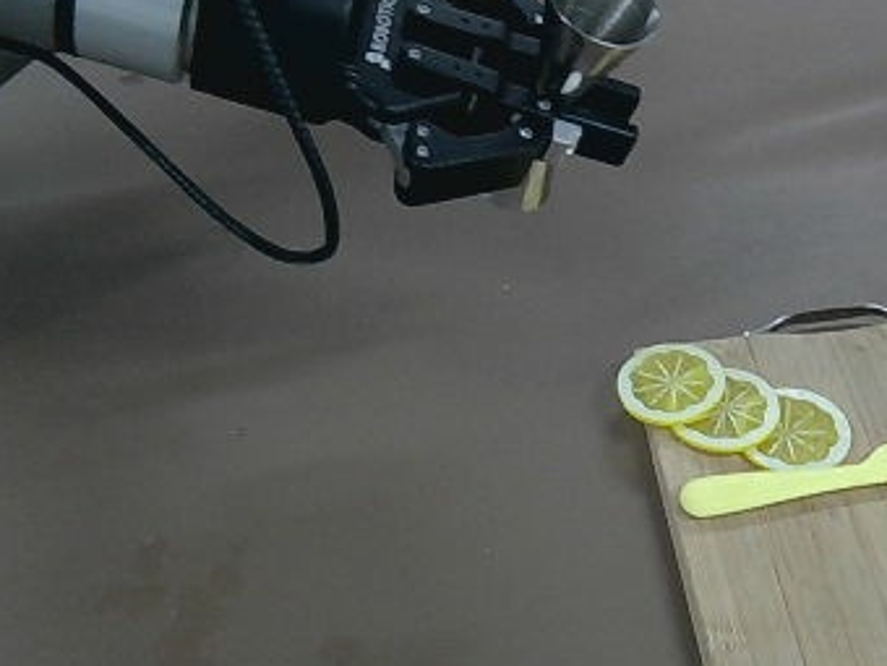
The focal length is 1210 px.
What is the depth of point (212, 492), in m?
0.625
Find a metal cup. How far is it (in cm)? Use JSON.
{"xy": [598, 3], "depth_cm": 50.0}
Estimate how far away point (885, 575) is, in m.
0.562
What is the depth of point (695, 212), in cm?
76.7
